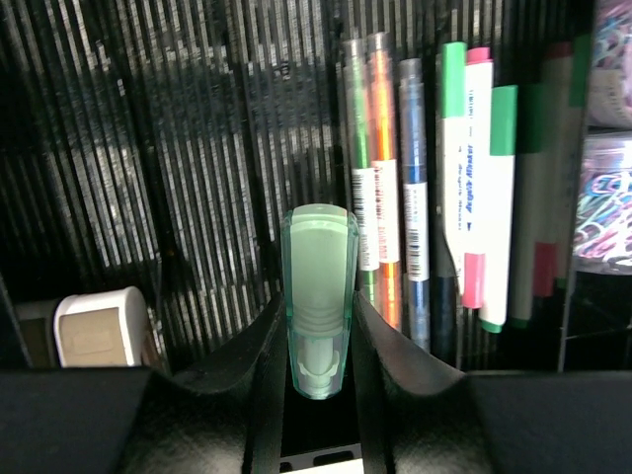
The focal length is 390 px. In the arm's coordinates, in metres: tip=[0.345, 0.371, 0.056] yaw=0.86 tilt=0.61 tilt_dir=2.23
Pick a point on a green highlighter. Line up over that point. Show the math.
Green highlighter: at (318, 286)
Where the gripper would land: (320, 289)
Offset right in the picture ≈ -0.002 m
Offset up in the picture ≈ 0.006 m
Picture right, in the arm's axes = (cos(yaw), sin(yaw)) = (cos(0.86), sin(0.86)) = (0.652, 0.758)
Picture up, in the arm's axes = (-sin(yaw), cos(yaw)) = (-0.758, 0.652)
Move = offset right * picture right + offset up * picture up = -0.002 * (0.652, 0.758) + 0.006 * (-0.758, 0.652) = (-0.006, 0.002) m
New position = tip + move = (0.345, 0.371) + (-0.006, 0.002) = (0.339, 0.373) m
Length of the move = sqrt((-0.006)^2 + 0.002^2) = 0.006 m
Already lined up (within 0.02 m)? 0.006 < 0.02, so yes
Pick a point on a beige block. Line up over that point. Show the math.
Beige block: at (100, 331)
Where the gripper would land: (320, 289)
Offset right in the picture ≈ -0.086 m
Offset up in the picture ≈ -0.018 m
Picture right, in the arm's axes = (cos(yaw), sin(yaw)) = (cos(0.86), sin(0.86)) = (0.652, 0.758)
Picture up, in the arm's axes = (-sin(yaw), cos(yaw)) = (-0.758, 0.652)
Move = offset right * picture right + offset up * picture up = -0.086 * (0.652, 0.758) + (-0.018) * (-0.758, 0.652) = (-0.042, -0.077) m
New position = tip + move = (0.345, 0.371) + (-0.042, -0.077) = (0.303, 0.294) m
Length of the move = sqrt((-0.042)^2 + (-0.077)^2) = 0.088 m
Already lined up (within 0.02 m)? 0.088 >= 0.02, so no
